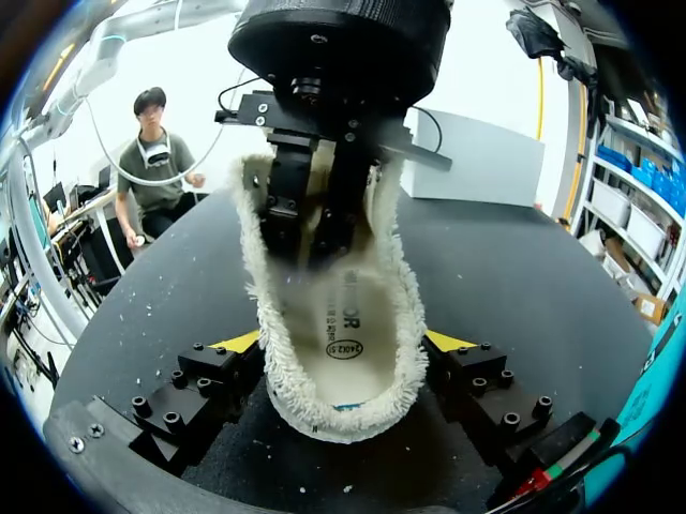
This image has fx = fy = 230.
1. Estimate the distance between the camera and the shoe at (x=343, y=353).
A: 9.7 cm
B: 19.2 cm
A: 9.7 cm
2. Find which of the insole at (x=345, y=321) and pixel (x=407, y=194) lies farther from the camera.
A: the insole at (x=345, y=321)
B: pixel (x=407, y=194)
B: pixel (x=407, y=194)
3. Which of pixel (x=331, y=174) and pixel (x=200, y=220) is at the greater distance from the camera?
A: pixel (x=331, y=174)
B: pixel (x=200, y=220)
B: pixel (x=200, y=220)
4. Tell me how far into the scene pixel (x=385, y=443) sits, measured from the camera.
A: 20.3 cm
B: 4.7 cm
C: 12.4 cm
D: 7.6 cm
D: 7.6 cm
